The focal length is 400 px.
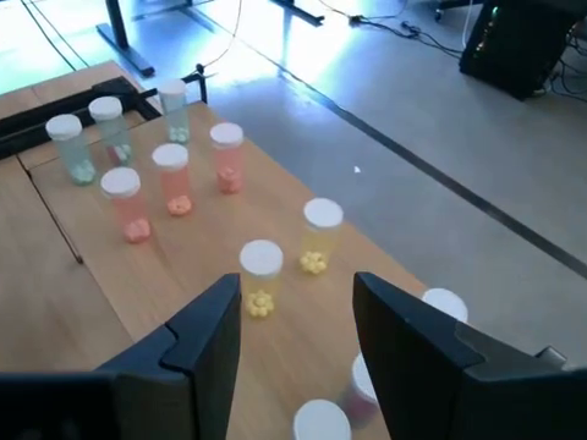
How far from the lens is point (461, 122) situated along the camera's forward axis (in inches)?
89.66

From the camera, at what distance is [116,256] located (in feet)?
1.00

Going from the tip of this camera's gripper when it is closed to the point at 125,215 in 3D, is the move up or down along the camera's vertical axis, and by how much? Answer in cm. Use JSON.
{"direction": "up", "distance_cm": 2.2}

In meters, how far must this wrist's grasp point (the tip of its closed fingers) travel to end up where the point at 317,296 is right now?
0.20

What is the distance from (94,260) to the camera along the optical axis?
11.83 inches

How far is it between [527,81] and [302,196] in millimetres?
2585

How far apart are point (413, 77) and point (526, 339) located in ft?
5.77

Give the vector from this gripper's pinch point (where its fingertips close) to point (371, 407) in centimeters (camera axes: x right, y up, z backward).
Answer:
(3.7, -7.8, -9.8)

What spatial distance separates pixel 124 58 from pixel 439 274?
2.29 meters

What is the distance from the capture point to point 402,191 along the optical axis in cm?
187.0

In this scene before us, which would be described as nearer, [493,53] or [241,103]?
[241,103]

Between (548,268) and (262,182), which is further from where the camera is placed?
(548,268)

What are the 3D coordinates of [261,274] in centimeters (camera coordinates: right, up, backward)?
(-2.0, -3.2, -23.5)

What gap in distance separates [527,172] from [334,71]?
1266 millimetres

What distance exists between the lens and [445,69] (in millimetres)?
2675

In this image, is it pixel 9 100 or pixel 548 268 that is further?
pixel 548 268

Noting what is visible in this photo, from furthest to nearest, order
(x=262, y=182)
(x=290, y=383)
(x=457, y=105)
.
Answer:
(x=457, y=105) > (x=262, y=182) > (x=290, y=383)

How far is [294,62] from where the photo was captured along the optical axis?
260.8cm

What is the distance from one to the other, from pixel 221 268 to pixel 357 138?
1.90 meters

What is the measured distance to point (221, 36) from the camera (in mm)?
2798

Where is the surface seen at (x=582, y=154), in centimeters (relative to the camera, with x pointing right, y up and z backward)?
(150.2, 34.1, -216.3)

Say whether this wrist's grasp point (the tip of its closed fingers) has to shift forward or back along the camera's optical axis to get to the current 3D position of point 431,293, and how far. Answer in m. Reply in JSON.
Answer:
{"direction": "forward", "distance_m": 0.124}

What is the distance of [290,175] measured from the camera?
38.0 cm

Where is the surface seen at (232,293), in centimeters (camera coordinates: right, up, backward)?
(-1.4, -1.7, -8.9)

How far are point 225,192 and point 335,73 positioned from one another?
2.39 meters

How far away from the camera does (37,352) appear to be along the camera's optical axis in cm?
39.1

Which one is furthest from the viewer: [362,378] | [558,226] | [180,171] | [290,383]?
[558,226]
